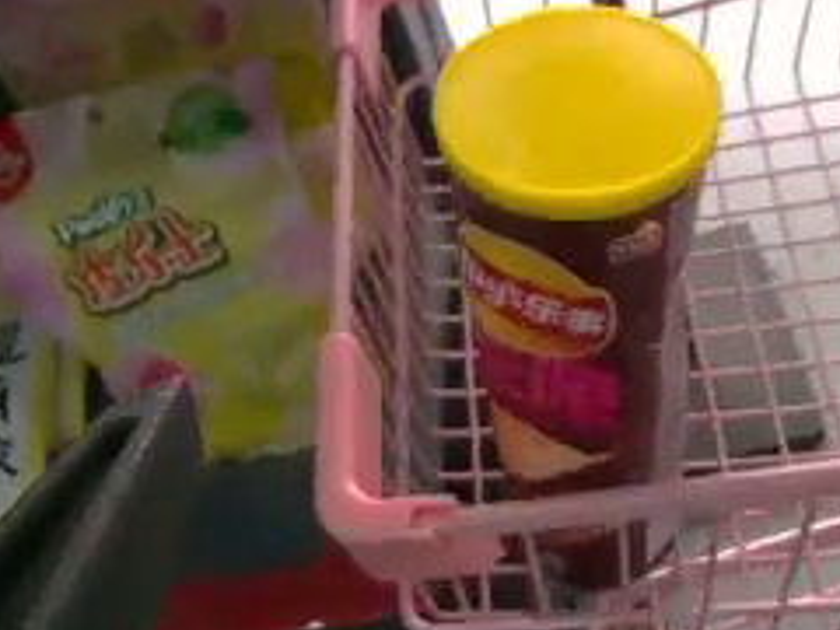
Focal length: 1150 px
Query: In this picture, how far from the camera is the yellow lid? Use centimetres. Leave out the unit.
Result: 27.1
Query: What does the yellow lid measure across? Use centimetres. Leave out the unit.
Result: 6.6
